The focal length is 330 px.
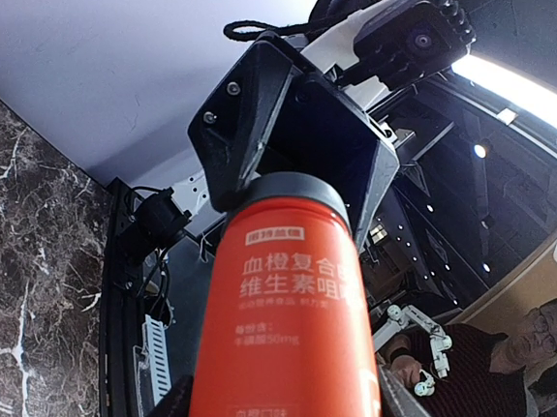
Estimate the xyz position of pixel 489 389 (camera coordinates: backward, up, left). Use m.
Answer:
(-0.780, -0.558, -0.656)

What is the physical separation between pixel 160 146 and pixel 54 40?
0.33 meters

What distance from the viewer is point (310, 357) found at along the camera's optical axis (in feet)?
0.23

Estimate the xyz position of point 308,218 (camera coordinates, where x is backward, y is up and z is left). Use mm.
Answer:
(-105, -3, -9)

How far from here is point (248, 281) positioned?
0.09 meters

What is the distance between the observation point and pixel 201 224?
0.87 m

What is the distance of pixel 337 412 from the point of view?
0.06m

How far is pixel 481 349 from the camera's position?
0.90 m

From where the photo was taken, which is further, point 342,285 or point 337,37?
point 337,37

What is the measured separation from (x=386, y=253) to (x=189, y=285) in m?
5.02

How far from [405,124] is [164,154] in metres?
0.61

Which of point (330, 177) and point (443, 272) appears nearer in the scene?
point (330, 177)

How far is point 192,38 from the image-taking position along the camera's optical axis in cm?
57.8

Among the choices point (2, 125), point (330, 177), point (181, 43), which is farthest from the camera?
point (181, 43)

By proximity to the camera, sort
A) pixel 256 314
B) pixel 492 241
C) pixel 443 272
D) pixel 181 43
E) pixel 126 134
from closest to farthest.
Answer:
pixel 256 314, pixel 181 43, pixel 126 134, pixel 492 241, pixel 443 272

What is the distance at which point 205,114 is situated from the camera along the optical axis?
0.17 meters

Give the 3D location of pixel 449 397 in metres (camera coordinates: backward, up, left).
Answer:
(-0.810, -0.575, -0.526)

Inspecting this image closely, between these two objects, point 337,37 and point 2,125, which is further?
point 2,125

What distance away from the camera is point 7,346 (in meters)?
0.25

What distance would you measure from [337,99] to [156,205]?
403mm

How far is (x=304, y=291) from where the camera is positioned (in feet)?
0.27

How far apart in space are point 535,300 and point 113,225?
2537 millimetres

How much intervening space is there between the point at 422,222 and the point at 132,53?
557.8 cm
